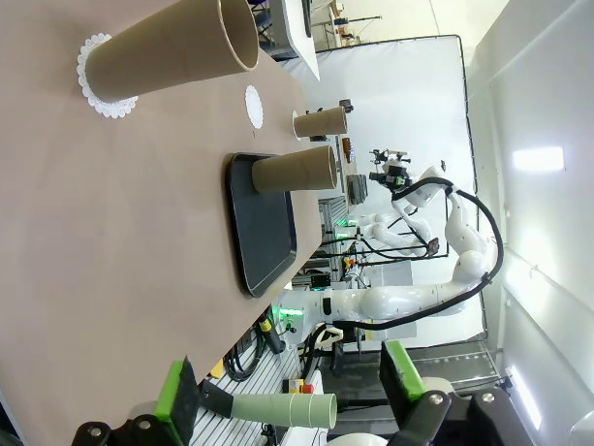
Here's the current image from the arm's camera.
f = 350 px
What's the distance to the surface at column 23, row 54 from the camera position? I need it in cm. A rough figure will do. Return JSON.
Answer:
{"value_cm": 20}
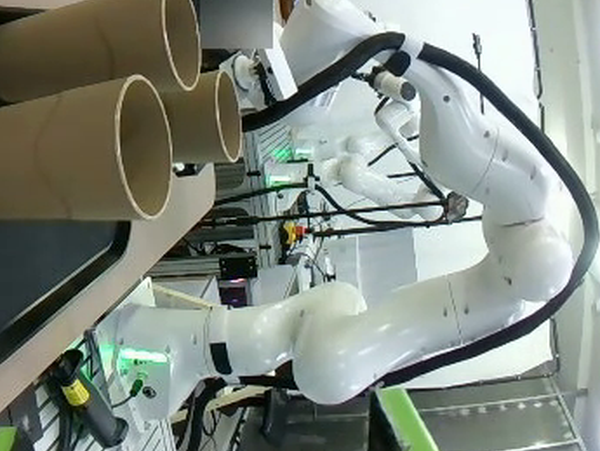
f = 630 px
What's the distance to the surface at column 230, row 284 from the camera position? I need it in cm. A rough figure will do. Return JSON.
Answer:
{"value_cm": 248}
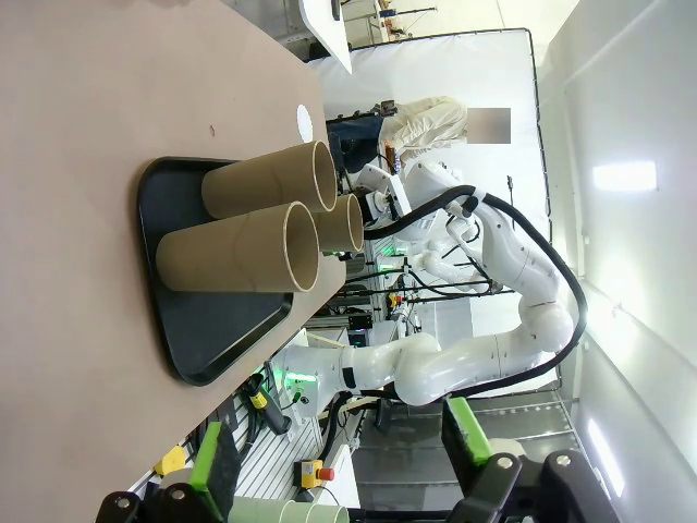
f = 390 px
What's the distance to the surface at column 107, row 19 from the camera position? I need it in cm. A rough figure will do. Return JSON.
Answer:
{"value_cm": 29}
